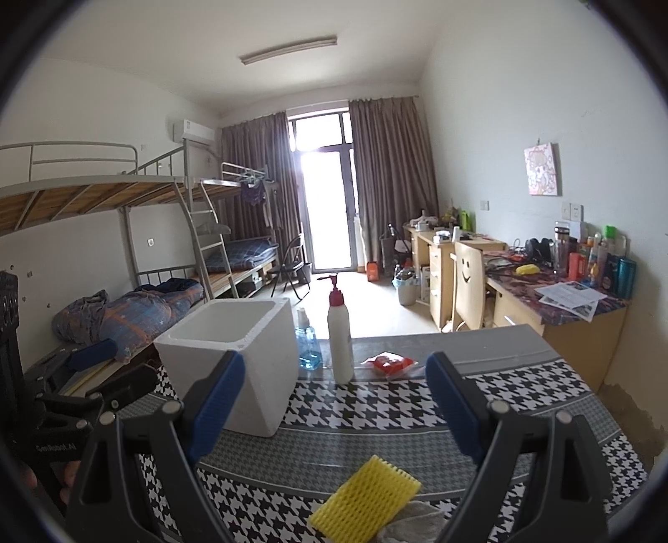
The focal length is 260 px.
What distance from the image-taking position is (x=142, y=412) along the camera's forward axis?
345mm

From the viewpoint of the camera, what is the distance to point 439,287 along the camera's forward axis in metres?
1.818

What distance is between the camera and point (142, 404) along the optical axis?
36.8 centimetres

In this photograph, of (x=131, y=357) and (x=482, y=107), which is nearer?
(x=131, y=357)

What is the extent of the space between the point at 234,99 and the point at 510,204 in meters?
4.030

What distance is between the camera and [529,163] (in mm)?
1086

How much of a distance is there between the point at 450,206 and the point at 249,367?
3.239m

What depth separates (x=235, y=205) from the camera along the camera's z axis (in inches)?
151.55

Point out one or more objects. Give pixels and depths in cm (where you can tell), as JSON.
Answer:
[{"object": "grey cloth", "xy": [413, 525]}, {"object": "red packet", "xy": [389, 361], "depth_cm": 44.8}, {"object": "yellow foam net sleeve", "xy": [365, 495]}, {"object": "blue spray bottle", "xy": [308, 346], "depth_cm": 48.9}]

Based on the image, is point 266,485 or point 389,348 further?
point 389,348

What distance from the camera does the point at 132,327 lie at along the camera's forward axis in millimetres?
1060

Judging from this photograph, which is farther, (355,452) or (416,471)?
(355,452)

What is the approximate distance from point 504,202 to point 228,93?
152.46 inches

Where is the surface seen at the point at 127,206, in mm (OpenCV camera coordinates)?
(-2146, -809, 1912)

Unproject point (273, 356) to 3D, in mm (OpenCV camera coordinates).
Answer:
(-88, 104, 352)

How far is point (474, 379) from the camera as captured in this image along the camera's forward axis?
0.385 metres

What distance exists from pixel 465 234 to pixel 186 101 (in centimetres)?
405.5

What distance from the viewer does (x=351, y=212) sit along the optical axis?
151.35 inches
